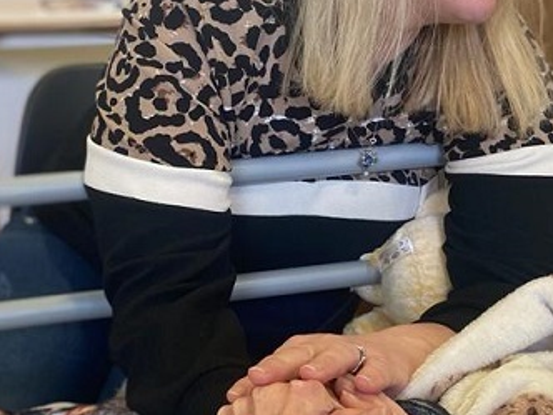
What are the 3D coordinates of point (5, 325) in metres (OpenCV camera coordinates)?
(-0.24, 0.11, 0.83)

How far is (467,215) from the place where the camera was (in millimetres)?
904

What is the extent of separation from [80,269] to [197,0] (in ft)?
1.45

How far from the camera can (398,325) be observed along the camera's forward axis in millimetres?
866

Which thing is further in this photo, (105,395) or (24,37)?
(24,37)

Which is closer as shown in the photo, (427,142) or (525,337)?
(525,337)

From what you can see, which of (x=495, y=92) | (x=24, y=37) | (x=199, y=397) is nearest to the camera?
(x=199, y=397)

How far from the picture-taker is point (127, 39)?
80 centimetres

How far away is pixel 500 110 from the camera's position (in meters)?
0.89

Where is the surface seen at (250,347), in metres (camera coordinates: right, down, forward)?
(-0.03, 0.14, 0.96)

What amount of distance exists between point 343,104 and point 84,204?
0.36 metres

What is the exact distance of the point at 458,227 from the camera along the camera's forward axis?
908mm

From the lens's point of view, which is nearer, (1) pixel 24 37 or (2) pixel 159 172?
(2) pixel 159 172

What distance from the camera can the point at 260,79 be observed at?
0.84 meters

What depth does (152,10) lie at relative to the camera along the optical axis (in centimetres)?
79

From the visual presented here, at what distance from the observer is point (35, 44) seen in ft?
5.93

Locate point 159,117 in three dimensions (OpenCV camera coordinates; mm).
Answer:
(-96, -74, 758)

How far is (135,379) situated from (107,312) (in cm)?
12

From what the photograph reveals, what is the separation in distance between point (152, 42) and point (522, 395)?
398mm

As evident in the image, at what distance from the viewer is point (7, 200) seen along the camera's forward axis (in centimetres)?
83

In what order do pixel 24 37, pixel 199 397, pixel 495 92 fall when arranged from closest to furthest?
1. pixel 199 397
2. pixel 495 92
3. pixel 24 37

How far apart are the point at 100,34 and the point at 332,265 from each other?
1.08 m

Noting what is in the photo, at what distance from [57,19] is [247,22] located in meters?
0.95
